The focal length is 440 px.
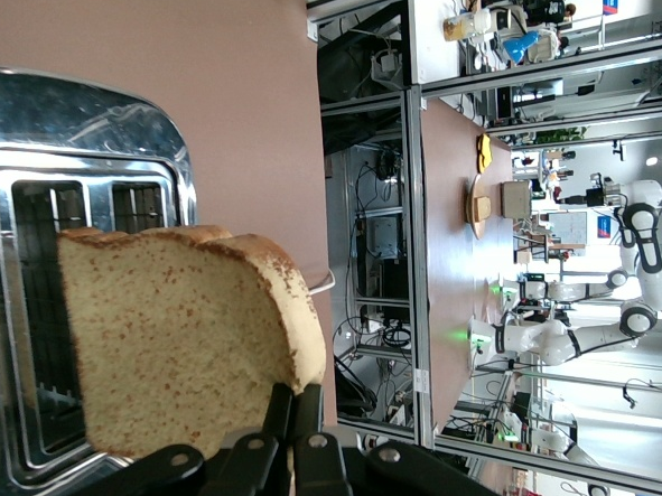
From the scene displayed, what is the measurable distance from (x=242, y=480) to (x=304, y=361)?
0.192ft

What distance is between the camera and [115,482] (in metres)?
0.100

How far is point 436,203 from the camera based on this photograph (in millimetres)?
1585

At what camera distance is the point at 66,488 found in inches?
8.52

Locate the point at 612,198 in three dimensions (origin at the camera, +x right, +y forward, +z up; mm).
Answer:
(1103, 1701, 194)

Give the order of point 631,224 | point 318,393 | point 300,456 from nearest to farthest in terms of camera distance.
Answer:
point 300,456
point 318,393
point 631,224

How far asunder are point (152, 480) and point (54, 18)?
44.7 centimetres

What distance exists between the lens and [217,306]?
6.42 inches

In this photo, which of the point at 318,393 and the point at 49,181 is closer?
the point at 318,393

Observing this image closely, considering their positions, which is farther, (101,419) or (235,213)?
(235,213)

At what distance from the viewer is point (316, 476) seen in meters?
0.098

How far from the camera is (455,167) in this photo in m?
1.863

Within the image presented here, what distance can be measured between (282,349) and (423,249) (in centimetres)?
136.2

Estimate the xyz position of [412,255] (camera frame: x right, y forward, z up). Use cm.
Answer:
(27.8, 148.4, -2.7)

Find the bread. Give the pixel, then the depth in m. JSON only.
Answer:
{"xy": [182, 336], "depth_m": 0.176}

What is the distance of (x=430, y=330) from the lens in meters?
1.518

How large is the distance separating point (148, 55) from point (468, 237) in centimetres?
182.2

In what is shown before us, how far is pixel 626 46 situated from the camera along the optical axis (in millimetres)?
1094
